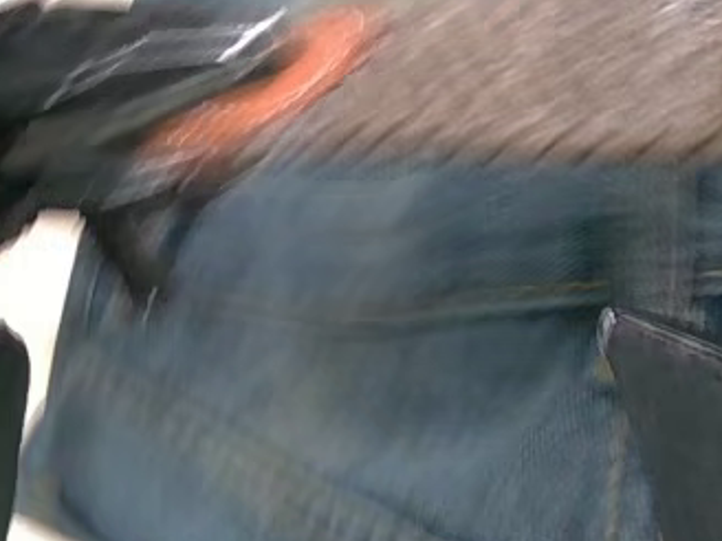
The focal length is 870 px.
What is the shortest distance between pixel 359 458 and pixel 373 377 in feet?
0.070

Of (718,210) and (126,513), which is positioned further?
(126,513)

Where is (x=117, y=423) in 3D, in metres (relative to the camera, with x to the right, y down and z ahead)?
(-0.089, 0.056, 0.306)

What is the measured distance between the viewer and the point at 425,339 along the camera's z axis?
8.60 inches

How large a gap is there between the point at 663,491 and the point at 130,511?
0.765ft

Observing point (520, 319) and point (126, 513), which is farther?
point (126, 513)

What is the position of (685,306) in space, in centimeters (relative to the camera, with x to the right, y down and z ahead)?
(6.4, 0.7, 17.8)

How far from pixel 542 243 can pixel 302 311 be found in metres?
0.080

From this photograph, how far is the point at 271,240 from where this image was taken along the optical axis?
27.4cm

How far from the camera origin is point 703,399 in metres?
0.085

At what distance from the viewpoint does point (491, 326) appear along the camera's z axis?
0.679 ft

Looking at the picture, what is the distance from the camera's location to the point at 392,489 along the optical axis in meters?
0.206

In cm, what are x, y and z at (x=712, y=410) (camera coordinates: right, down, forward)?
(3.2, 1.3, 8.3)

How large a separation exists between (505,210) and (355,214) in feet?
0.172

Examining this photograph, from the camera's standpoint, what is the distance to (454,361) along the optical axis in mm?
210

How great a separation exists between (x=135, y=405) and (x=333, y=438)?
103 mm

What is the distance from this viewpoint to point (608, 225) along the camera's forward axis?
19.2 cm

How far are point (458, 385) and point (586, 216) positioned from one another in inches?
1.89

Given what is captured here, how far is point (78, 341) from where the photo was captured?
338mm

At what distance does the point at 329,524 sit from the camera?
0.726ft
